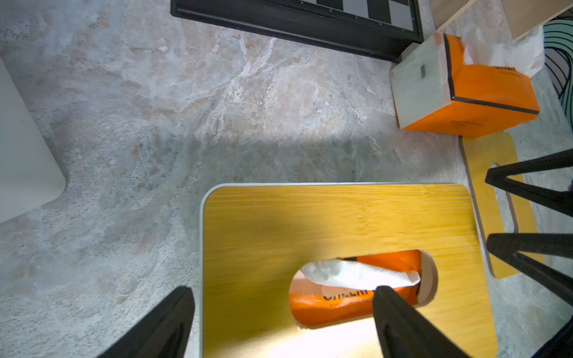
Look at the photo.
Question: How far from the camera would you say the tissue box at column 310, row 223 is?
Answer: Around 14.0 cm

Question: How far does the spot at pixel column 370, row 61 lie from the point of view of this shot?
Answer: Around 28.7 cm

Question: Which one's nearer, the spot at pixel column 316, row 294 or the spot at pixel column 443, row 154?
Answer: The spot at pixel column 316, row 294

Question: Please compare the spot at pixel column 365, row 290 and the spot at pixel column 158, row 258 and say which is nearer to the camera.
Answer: The spot at pixel column 365, row 290

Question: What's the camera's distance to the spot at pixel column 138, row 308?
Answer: Around 17.2 cm

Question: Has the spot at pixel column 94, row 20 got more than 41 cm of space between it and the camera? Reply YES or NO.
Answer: NO

